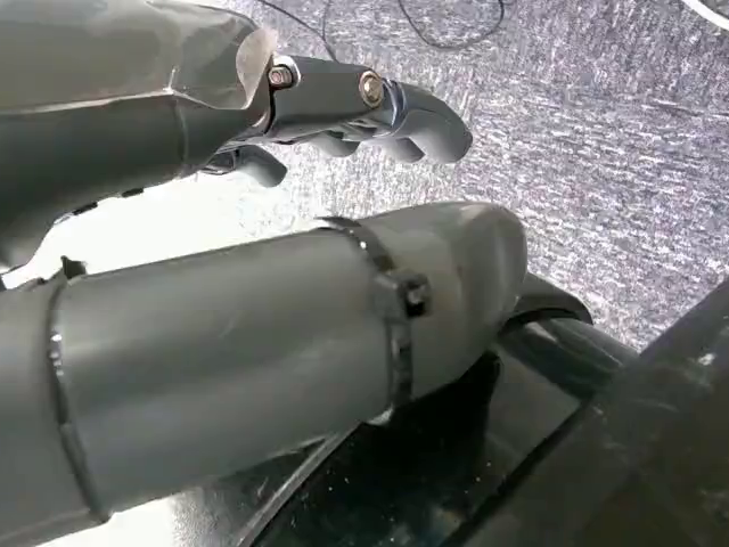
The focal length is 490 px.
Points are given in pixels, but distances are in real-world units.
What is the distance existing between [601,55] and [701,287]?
0.245m

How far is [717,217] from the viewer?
17.03 inches

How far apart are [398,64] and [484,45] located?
140 millimetres

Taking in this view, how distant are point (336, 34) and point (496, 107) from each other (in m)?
0.341

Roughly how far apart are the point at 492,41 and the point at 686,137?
247mm

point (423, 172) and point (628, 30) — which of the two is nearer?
point (628, 30)

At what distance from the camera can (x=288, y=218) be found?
878mm

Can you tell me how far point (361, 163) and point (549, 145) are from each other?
11.54 inches

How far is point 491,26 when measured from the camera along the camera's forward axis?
58.5 centimetres

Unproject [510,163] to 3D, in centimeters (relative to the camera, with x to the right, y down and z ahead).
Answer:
(16.8, -12.6, 56.8)

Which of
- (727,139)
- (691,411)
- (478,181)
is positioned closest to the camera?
(691,411)

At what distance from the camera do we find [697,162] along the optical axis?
0.441 m

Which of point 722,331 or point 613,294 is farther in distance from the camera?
point 613,294

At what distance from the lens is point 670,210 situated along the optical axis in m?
0.457

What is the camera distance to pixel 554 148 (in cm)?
53.3

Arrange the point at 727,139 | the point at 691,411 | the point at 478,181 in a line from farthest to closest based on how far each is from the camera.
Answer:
the point at 478,181, the point at 727,139, the point at 691,411

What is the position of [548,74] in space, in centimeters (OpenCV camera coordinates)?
(19.9, -21.6, 53.6)

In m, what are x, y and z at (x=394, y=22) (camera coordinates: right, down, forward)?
(0.042, -0.357, 0.695)

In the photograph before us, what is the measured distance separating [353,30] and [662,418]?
2.645 feet

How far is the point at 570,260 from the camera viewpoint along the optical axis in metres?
0.524

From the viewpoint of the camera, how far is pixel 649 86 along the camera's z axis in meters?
0.466

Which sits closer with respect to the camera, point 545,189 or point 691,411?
point 691,411

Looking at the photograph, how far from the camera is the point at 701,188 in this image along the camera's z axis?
1.443 ft
